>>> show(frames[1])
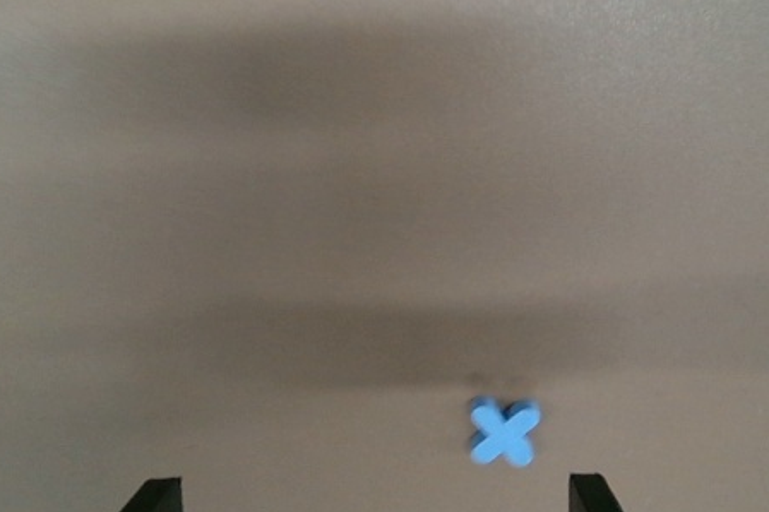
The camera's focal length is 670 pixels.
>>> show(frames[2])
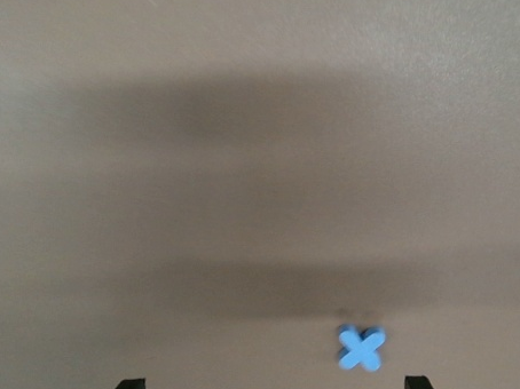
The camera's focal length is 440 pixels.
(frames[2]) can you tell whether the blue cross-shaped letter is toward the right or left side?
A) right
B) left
A
